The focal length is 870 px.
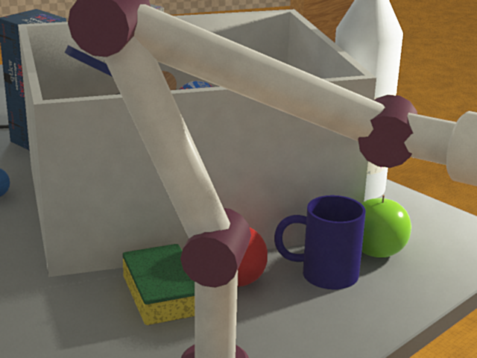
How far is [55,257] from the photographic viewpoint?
3.377ft

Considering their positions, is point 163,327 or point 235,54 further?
point 163,327

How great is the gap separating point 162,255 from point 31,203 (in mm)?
268

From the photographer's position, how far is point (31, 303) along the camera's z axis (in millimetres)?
990

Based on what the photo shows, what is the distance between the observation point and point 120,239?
104.2 cm

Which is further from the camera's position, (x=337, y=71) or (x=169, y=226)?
(x=337, y=71)

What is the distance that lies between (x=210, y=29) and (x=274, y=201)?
12.54 inches

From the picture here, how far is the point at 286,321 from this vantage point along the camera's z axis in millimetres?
971

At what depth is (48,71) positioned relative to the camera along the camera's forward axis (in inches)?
48.29

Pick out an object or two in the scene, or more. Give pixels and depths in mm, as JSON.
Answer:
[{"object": "mug", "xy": [328, 241], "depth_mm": 1001}]

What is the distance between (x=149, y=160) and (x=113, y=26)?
1.075 ft

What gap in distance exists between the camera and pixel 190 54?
2.395 ft

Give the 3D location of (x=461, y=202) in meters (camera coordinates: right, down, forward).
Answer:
(0.742, 0.078, 2.905)

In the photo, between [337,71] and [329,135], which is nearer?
[329,135]

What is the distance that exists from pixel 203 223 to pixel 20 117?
0.659 meters

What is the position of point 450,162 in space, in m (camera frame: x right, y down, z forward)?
(0.185, -0.014, 0.763)

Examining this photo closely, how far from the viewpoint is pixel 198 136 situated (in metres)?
1.011

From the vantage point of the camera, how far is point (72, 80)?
4.075ft
